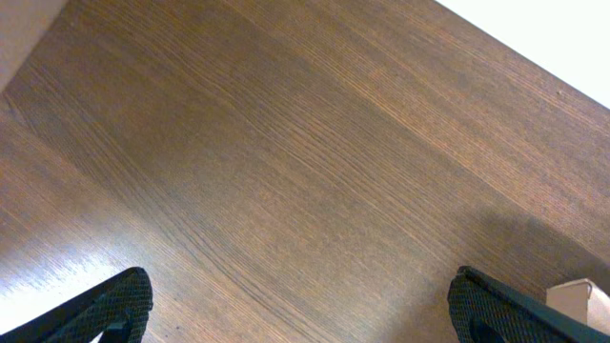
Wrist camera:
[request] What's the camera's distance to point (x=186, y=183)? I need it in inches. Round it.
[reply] Approximately 15 inches.
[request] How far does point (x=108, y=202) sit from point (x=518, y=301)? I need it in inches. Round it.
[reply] Approximately 17 inches.
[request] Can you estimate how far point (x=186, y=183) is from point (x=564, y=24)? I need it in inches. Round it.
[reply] Approximately 19 inches.
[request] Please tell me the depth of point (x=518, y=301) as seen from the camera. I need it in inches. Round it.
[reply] Approximately 3 inches.
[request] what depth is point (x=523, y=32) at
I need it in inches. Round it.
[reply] Approximately 14 inches.
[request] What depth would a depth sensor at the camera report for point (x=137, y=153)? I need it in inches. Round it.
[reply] Approximately 15 inches.
